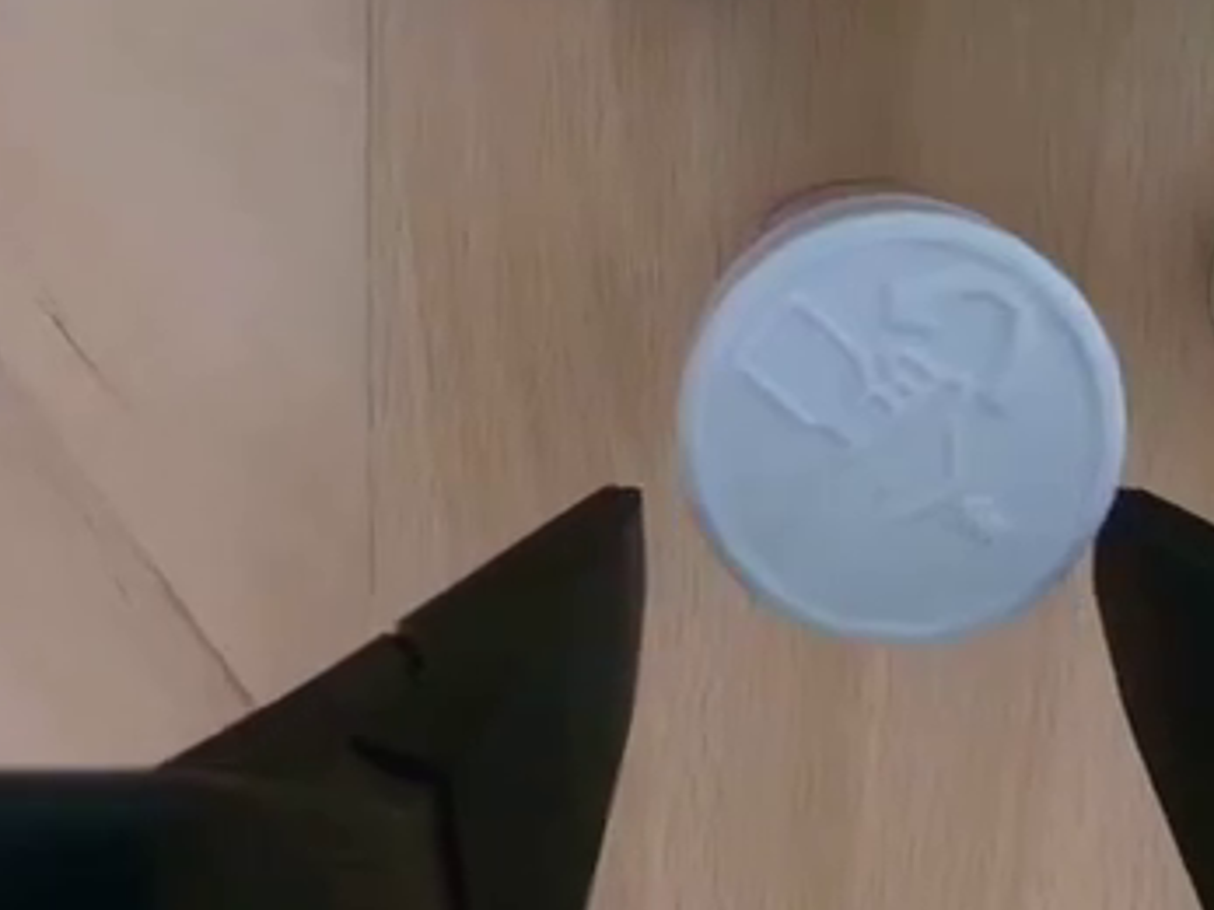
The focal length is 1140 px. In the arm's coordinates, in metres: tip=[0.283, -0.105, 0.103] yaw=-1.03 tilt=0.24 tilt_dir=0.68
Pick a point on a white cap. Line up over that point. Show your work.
White cap: pixel (904, 393)
Going straight down, the gripper lands at: (886, 529)
Offset right in the image ~ 0.000 m
Offset up in the image ~ 0.016 m
Image right, in the arm's axes = (cos(yaw), sin(yaw)) = (cos(-1.03), sin(-1.03)) = (0.515, -0.857)
Image up, in the arm's axes = (-sin(yaw), cos(yaw)) = (0.857, 0.515)
Move = offset right * image right + offset up * image up = 0.000 * (0.515, -0.857) + 0.016 * (0.857, 0.515) = (0.014, 0.008) m
Goal = tip + move = (0.283, -0.105) + (0.014, 0.008) = (0.297, -0.097) m
Distance to move = sqrt(0.014**2 + 0.008**2) = 0.016 m
Already lined up (within 0.02 m)? 0.016 < 0.02, so yes
